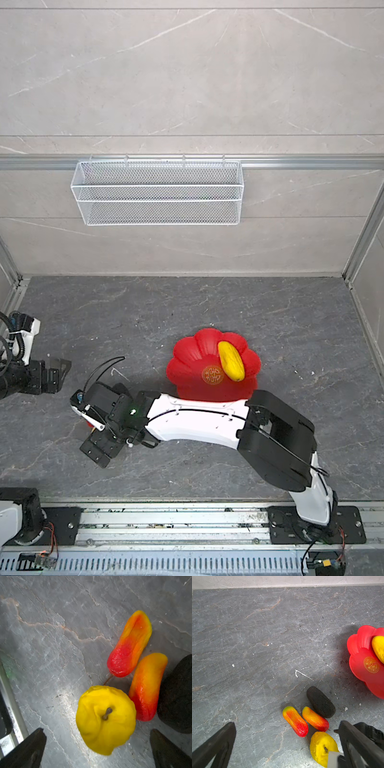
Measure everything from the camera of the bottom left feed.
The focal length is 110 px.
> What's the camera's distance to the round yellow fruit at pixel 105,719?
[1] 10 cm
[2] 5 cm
1
